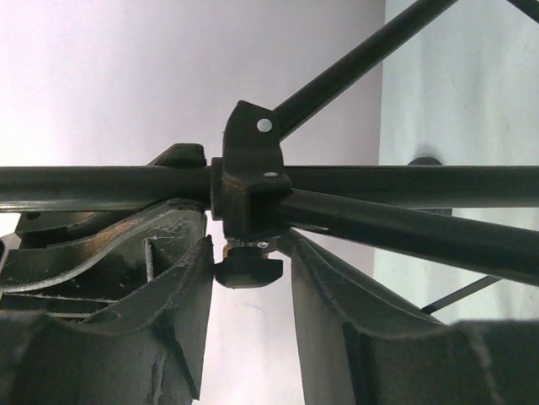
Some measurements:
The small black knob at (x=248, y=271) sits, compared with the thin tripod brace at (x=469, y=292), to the left in the photo.
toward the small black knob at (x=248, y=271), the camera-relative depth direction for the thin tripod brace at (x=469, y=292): closer
